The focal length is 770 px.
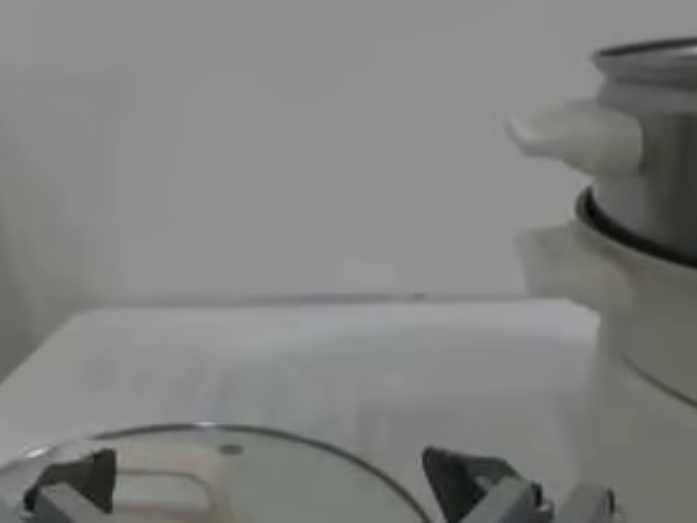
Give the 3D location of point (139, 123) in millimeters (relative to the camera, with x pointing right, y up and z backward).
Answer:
(-187, 123, -671)

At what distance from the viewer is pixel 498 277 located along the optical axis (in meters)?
0.70

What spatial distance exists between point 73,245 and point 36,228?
39mm

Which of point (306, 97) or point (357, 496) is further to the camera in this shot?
point (306, 97)

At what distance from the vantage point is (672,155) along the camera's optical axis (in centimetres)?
29.9

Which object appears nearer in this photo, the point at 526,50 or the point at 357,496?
the point at 357,496

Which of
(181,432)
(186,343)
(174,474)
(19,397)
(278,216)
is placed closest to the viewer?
(174,474)

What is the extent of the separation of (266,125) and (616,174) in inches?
15.47

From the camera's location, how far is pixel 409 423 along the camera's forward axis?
1.613 ft

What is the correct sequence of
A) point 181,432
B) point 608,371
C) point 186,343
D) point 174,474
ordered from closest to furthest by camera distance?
point 174,474 < point 608,371 < point 181,432 < point 186,343

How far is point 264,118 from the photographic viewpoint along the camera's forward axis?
668 mm

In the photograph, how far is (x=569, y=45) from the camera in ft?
2.12

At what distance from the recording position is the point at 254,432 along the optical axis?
46.5cm

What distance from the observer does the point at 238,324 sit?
2.164 feet

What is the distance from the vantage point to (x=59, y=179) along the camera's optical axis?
0.69m

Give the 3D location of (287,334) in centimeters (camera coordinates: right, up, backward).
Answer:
(-5.2, -6.0, -63.4)

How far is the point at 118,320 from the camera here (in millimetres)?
680

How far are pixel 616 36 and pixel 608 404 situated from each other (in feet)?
1.24

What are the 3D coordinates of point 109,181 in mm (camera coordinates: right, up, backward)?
(-220, 73, -686)

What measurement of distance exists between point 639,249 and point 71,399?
1.260 feet

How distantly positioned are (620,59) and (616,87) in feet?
0.04

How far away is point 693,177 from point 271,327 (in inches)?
16.32

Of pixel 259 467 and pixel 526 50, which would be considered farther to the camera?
pixel 526 50
